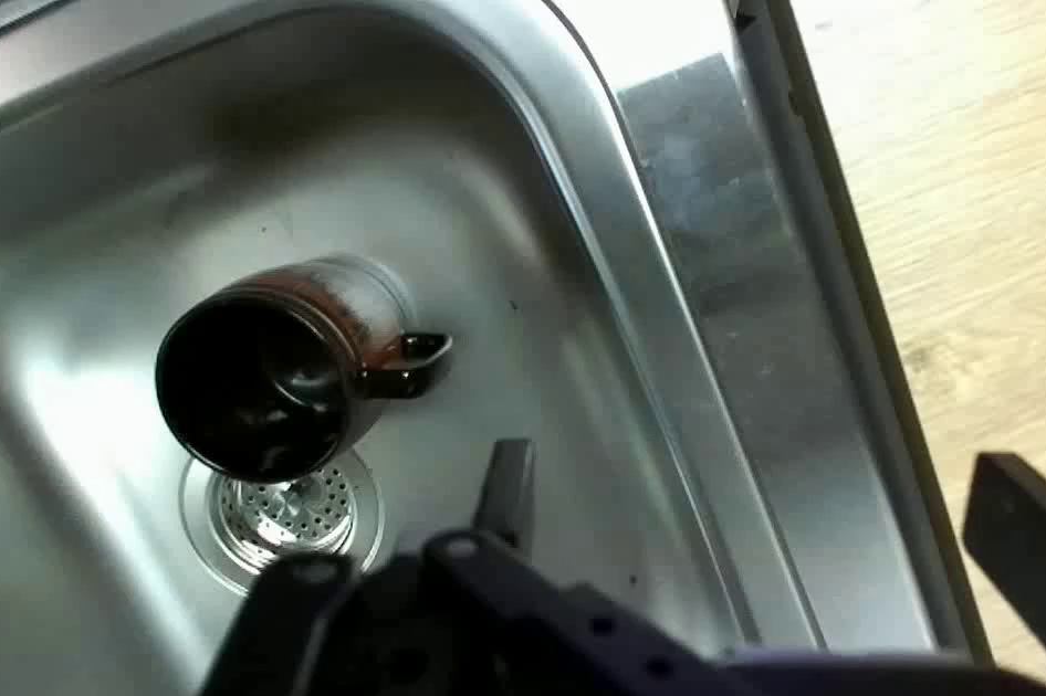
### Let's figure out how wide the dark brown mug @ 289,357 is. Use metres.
0.088 m

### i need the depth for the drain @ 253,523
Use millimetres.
481 mm

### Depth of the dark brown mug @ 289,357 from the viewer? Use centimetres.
45.0 cm

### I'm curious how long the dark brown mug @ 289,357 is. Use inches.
5.5 in

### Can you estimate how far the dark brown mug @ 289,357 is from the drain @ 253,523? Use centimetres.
10.7 cm

